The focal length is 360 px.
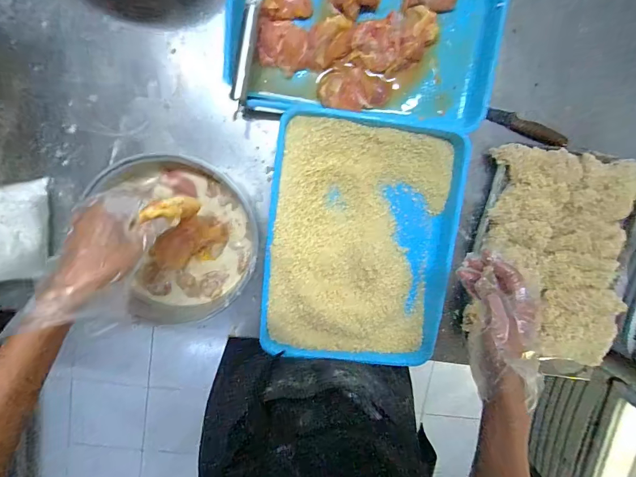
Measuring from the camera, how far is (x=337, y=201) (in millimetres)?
610

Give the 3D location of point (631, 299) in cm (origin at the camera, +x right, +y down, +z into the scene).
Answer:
(128.2, 24.8, 139.3)

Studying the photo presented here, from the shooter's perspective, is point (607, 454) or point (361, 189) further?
point (607, 454)

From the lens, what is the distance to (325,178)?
598 millimetres

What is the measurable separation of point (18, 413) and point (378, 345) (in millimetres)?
486

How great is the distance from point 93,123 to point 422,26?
0.542 metres

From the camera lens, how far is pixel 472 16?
1.860 feet

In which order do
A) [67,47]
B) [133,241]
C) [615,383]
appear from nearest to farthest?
1. [133,241]
2. [67,47]
3. [615,383]

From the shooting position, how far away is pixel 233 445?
46.6 centimetres

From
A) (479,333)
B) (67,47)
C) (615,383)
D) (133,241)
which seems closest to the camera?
(133,241)

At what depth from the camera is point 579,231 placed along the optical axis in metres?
0.609

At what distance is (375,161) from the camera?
59.7 centimetres

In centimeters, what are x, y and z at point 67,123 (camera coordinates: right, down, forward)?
(-39.4, -18.2, 60.1)

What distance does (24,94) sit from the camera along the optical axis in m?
0.594

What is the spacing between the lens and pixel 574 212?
602 mm

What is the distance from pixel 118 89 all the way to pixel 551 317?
32.47 inches

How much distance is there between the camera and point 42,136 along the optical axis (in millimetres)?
604

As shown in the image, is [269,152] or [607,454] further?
[607,454]

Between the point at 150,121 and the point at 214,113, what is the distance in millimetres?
103

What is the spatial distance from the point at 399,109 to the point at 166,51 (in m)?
0.392

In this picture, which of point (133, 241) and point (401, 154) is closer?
point (133, 241)

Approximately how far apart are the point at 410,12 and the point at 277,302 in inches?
20.27

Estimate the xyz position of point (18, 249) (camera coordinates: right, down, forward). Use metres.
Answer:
(-0.443, 0.016, 0.569)
